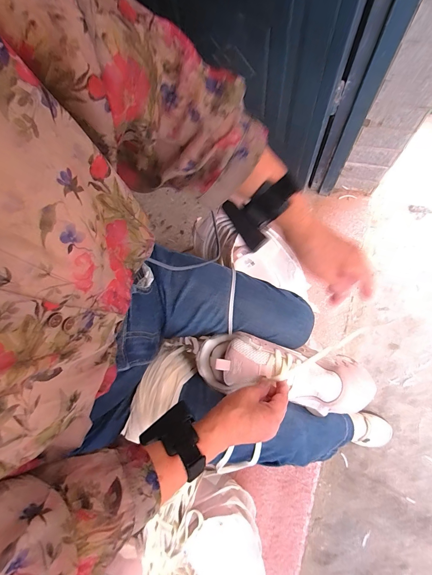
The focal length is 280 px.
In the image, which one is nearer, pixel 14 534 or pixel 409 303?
pixel 14 534

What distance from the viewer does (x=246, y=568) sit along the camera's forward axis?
62.0 centimetres

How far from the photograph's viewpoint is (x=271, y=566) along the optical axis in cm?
70.5

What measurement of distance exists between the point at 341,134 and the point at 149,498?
0.892 metres

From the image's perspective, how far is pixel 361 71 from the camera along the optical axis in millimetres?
612

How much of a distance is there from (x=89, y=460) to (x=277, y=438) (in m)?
0.258

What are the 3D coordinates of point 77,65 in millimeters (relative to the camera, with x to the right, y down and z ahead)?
(-94, -152, 192)

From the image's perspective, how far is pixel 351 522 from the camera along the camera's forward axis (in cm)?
73.0

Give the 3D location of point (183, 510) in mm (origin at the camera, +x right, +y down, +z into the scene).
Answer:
(-74, 513, 644)

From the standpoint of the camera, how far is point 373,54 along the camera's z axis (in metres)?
0.589

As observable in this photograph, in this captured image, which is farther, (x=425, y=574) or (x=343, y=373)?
(x=425, y=574)

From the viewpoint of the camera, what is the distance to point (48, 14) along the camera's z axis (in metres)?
0.168

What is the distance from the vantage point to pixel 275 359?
416 millimetres

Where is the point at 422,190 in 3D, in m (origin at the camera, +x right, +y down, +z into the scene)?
(0.743, -0.350, 1.009)

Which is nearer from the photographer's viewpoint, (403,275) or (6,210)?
(6,210)

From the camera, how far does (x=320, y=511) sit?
0.741m

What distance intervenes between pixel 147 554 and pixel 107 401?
0.593 metres

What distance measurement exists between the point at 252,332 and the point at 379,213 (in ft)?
2.633

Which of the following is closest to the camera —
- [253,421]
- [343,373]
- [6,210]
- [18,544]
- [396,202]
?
[6,210]

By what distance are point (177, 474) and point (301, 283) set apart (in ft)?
1.573

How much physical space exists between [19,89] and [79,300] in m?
0.140

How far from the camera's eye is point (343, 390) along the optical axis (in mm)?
396

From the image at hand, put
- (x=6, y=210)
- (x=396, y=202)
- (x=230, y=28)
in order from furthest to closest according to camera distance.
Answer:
(x=396, y=202) > (x=230, y=28) > (x=6, y=210)
